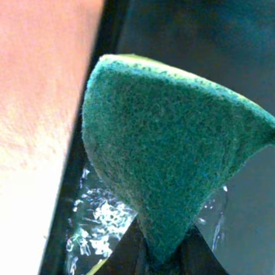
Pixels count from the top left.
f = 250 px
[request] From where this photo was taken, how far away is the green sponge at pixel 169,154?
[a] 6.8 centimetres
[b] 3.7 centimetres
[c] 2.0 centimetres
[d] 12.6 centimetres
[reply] [a]
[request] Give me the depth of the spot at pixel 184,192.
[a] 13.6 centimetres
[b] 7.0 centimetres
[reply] [b]
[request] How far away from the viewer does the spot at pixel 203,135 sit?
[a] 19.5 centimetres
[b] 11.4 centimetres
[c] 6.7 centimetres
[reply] [c]
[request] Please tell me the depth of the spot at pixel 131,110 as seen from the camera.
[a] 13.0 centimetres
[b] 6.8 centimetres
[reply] [b]
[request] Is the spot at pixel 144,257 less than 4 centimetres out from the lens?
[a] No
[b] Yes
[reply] [a]
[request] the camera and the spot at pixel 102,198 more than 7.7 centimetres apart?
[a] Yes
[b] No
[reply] [a]
